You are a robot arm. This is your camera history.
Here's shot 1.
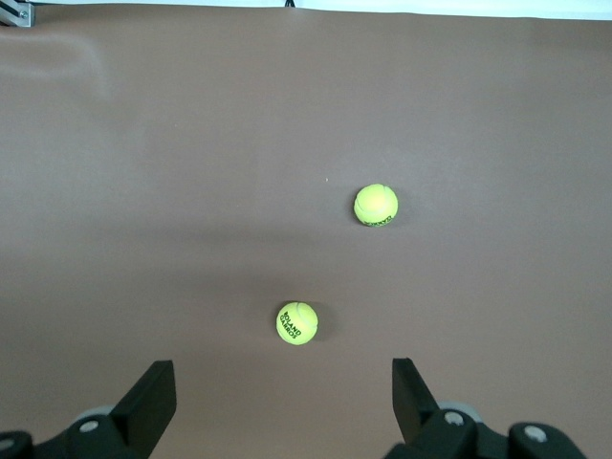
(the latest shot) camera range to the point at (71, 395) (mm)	680
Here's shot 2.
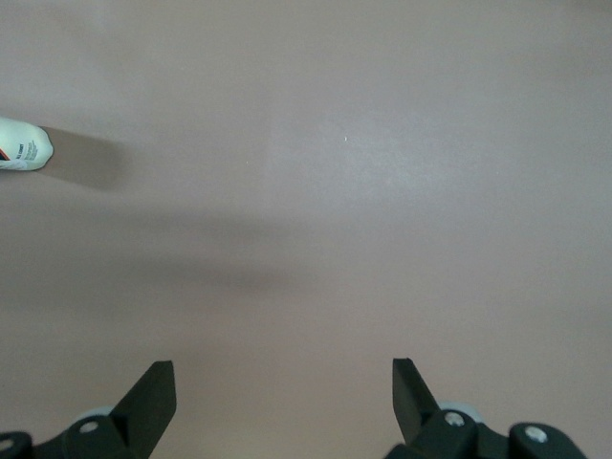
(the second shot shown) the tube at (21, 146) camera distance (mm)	518
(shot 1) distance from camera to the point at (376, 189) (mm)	575
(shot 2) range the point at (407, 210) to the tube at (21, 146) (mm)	574
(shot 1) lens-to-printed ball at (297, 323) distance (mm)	589
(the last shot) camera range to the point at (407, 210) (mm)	592
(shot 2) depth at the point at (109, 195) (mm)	594
